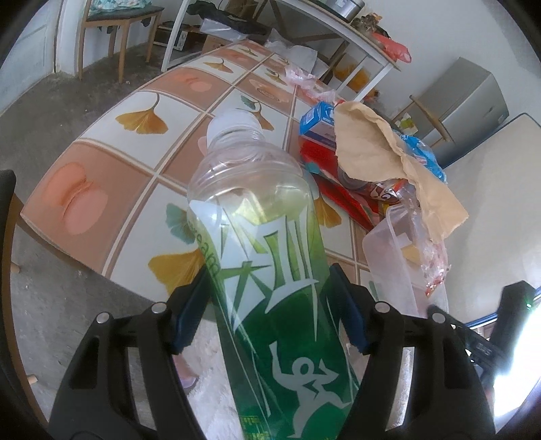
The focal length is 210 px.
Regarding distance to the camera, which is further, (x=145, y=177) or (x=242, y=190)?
(x=145, y=177)

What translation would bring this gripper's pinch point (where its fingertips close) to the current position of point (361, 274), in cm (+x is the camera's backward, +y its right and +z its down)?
(-5.5, 9.0, 2.5)

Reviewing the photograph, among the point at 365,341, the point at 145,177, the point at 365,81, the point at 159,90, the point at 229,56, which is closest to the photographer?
the point at 365,341

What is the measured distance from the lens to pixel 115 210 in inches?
3.99

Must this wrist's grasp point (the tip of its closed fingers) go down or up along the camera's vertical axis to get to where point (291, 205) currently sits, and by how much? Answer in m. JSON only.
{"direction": "up", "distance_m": 0.038}

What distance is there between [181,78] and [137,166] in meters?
0.156

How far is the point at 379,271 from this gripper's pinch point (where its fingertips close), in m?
0.115

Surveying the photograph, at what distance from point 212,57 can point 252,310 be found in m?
0.384

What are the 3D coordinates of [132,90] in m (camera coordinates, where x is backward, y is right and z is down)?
(-0.730, -0.710, -0.634)

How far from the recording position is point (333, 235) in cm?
19.2

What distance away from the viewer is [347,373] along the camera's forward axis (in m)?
0.060

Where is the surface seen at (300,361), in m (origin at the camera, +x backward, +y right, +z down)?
(-0.060, 0.011, 0.052)

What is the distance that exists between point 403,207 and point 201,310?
0.613 feet

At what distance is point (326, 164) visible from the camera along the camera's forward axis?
228mm

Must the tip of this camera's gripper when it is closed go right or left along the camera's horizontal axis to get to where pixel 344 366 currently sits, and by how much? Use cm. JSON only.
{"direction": "right", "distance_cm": 2.9}

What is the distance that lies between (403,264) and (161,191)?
0.622ft

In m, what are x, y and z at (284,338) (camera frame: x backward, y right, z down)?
(-0.063, 0.005, 0.044)

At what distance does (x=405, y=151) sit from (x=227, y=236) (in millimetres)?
220

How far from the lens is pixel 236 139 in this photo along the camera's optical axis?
4.05 inches

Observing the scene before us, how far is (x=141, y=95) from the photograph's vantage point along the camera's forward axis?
0.498 ft

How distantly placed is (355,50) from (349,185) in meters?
2.226

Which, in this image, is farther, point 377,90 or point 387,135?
point 377,90

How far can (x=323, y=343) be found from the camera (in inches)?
2.56

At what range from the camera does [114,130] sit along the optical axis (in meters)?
0.121

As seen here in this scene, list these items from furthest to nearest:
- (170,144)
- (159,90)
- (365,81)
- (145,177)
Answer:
(365,81), (159,90), (170,144), (145,177)

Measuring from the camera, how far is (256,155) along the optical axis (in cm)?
9.2
